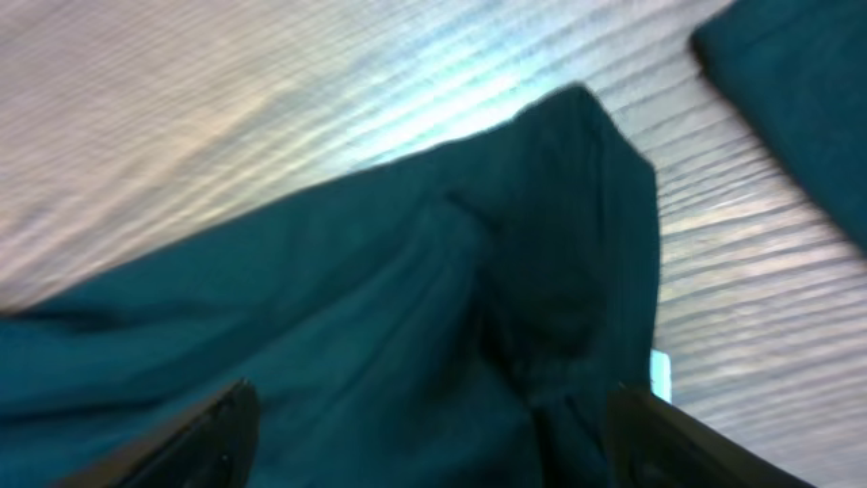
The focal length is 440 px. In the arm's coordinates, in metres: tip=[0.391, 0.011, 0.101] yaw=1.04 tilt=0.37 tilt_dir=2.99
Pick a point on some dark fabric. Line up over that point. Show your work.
Dark fabric: pixel (423, 300)
Where the gripper would land: (463, 297)
Error right in the image ~ -0.019 m
Error up in the image ~ -0.002 m
Image right, in the arm's axes = (cos(yaw), sin(yaw)) = (cos(1.04), sin(1.04)) = (0.506, 0.862)
Image up, in the arm's axes = (-sin(yaw), cos(yaw)) = (-0.862, 0.506)
Move = error right * image right + error up * image up = -0.019 * (0.506, 0.862) + (-0.002) * (-0.862, 0.506) = (-0.008, -0.017) m
Goal = tip + move = (0.391, 0.011) + (-0.008, -0.017) = (0.383, -0.006) m
Distance to move = sqrt((-0.008)**2 + (-0.017)**2) = 0.019 m
Lined up already (within 0.02 m)? 0.019 < 0.02, so yes
